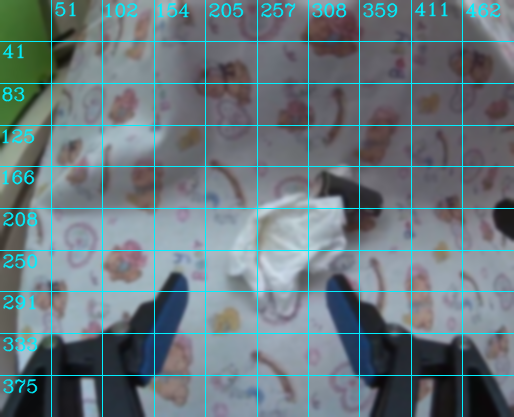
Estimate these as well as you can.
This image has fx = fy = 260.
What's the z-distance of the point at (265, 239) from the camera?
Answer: 14.7 centimeters
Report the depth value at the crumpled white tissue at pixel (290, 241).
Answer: 14.4 centimeters
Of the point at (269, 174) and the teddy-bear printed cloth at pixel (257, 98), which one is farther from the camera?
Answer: the point at (269, 174)
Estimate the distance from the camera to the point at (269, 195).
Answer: 17.9 centimeters
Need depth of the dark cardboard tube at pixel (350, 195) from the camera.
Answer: 14.3 centimeters
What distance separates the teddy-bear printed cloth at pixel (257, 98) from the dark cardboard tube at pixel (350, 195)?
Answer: 8.0 centimeters
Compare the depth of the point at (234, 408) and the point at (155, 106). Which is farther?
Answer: the point at (155, 106)
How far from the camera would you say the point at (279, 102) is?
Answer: 14.7 centimeters
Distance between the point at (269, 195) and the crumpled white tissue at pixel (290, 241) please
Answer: 4.6 centimeters
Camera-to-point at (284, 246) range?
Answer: 14.4 centimeters
